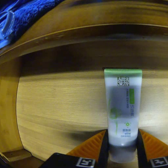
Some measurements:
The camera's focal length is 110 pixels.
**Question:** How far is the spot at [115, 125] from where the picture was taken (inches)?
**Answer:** I'd estimate 4.4 in.

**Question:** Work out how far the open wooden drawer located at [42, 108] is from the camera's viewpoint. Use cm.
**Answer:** Its depth is about 18.7 cm.

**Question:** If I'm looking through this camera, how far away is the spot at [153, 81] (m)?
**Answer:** About 0.132 m from the camera.

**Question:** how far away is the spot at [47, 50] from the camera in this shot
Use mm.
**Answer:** Depth: 218 mm.

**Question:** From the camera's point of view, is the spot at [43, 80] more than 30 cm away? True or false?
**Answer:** False

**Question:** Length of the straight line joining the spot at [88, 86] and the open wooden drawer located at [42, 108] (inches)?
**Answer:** Around 3.9 in, point to point.

